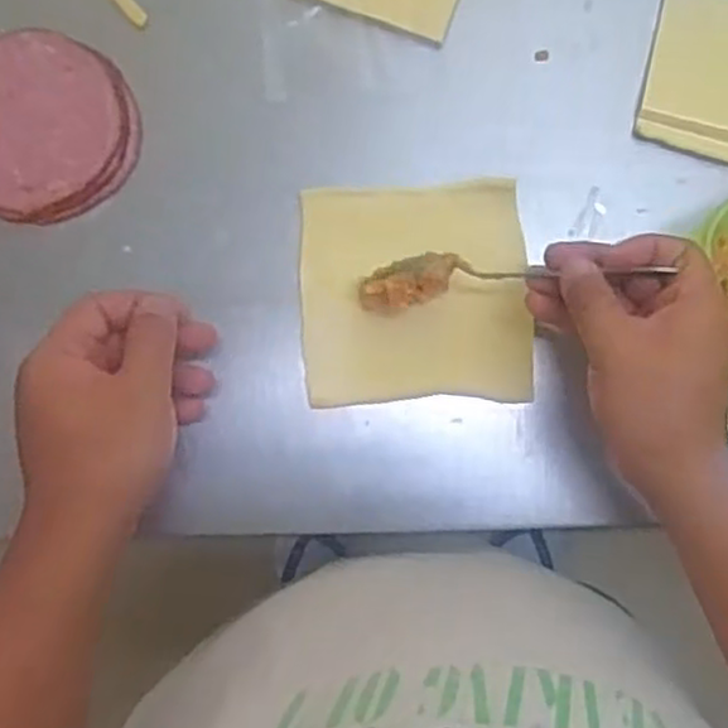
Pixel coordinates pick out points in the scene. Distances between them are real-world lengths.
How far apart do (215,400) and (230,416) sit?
0.041 ft

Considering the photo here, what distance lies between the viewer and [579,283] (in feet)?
1.42

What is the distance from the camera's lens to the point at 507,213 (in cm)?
50.5

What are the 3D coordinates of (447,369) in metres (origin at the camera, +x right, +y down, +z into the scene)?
(0.051, 0.003, 0.514)

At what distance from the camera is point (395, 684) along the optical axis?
0.34m

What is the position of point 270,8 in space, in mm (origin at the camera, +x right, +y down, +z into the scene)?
(-51, -207, 526)

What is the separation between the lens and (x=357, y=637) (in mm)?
390

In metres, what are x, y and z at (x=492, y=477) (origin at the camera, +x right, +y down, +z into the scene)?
(0.077, 0.066, 0.510)

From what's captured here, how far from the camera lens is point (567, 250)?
44.5cm

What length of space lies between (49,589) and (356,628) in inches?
5.32

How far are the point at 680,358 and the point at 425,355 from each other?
0.16 meters

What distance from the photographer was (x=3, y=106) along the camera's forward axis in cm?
53.1

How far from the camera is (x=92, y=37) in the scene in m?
0.54

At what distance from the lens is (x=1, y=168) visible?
52.8cm

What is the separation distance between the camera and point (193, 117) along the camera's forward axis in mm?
528
